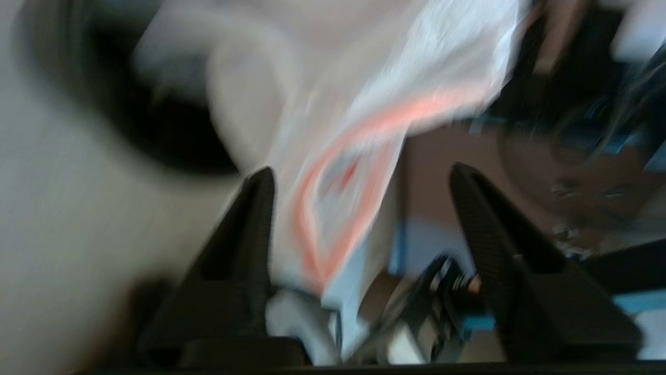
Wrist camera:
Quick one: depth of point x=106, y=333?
565 mm
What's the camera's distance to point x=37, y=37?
410 mm
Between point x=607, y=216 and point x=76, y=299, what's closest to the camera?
point x=76, y=299
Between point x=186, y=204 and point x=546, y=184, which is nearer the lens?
point x=186, y=204
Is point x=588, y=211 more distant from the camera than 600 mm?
yes
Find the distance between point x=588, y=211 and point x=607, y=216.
44 mm
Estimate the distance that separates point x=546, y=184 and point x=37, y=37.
1141 mm
